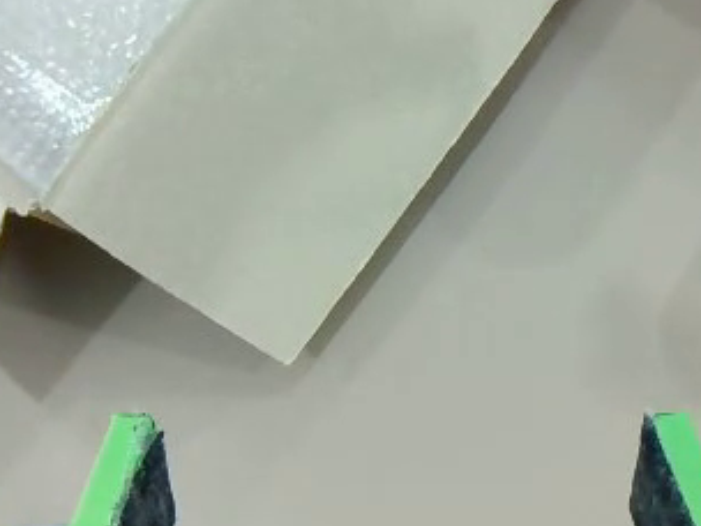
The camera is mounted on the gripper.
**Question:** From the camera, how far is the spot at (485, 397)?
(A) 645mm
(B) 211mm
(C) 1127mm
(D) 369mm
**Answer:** D

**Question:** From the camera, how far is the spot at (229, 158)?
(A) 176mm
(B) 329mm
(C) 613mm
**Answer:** B

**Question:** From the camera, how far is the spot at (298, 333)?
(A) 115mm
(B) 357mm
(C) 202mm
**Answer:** B

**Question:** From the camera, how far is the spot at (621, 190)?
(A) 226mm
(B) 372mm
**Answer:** B

